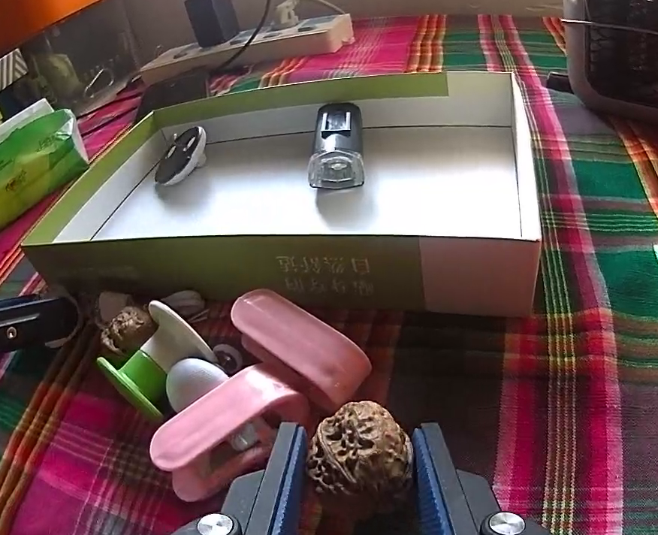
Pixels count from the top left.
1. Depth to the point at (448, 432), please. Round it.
5 inches
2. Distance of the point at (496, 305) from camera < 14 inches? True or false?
true
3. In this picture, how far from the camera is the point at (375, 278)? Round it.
6 inches
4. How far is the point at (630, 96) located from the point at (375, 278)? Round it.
8 inches
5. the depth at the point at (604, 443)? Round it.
4 inches
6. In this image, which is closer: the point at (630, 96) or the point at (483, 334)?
the point at (483, 334)
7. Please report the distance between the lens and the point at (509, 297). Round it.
6 inches
